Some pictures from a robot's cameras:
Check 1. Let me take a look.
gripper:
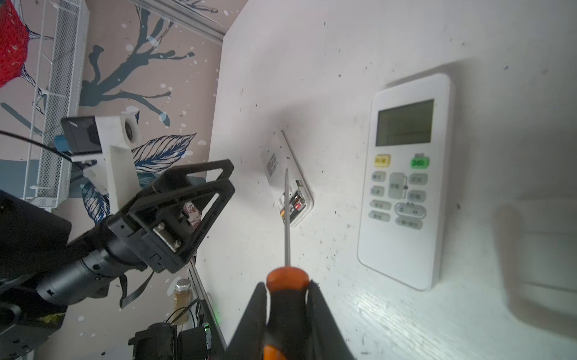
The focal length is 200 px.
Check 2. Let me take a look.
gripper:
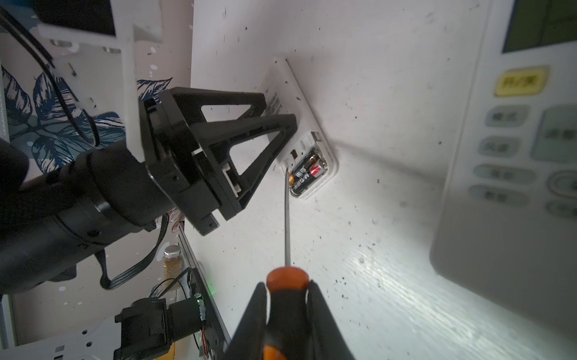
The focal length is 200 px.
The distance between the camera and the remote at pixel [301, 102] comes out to 17.1cm.
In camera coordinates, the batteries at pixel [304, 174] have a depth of 16.8cm.
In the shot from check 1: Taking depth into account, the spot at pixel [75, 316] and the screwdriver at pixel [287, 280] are 83.7cm apart.
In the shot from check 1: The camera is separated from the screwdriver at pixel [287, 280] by 8.6cm.
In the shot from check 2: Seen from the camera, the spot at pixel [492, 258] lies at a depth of 7.9cm.
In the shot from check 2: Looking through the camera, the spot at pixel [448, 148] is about 10.0cm away.
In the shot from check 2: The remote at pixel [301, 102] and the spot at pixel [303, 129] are 2.2cm apart.
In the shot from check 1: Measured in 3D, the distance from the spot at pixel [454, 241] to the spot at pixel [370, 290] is 7.4cm.
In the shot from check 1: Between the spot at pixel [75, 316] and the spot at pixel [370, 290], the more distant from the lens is the spot at pixel [75, 316].
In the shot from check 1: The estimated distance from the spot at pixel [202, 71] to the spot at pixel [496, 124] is 75.6cm.
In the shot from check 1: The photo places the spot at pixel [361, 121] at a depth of 19.0cm.
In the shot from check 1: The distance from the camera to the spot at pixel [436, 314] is 12.9cm.
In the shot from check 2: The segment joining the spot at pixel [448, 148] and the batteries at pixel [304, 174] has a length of 9.5cm.
